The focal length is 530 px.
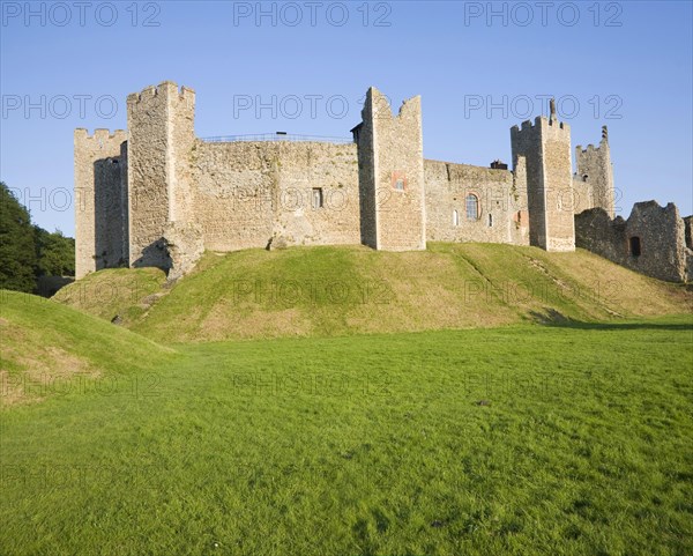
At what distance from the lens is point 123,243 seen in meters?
38.8

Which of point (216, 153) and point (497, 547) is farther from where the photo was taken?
point (216, 153)

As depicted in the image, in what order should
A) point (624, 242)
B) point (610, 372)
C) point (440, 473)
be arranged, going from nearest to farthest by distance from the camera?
point (440, 473), point (610, 372), point (624, 242)

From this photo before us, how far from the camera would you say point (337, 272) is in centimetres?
3162

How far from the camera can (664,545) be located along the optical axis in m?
5.71

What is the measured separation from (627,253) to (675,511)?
152ft

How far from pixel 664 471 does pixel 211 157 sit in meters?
33.8

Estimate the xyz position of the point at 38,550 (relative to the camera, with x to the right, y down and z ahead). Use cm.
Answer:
(-349, 309, 601)

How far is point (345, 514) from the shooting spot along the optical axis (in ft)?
21.6

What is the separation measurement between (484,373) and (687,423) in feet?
17.3

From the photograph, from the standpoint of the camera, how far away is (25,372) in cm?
1395

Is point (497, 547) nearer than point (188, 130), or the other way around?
point (497, 547)

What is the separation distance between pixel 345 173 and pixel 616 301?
2048cm

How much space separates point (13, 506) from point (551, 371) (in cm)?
1157

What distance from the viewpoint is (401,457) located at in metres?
8.34

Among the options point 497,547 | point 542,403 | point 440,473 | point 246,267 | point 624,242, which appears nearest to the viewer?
point 497,547

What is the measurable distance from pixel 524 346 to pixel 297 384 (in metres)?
8.82

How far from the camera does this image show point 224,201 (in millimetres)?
36344

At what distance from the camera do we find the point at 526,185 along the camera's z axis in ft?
154

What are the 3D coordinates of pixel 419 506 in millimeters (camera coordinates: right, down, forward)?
(934, 2911, 6742)

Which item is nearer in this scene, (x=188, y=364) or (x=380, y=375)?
(x=380, y=375)

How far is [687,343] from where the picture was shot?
683 inches

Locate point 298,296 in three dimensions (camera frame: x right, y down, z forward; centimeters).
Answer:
(-263, 101, 2905)
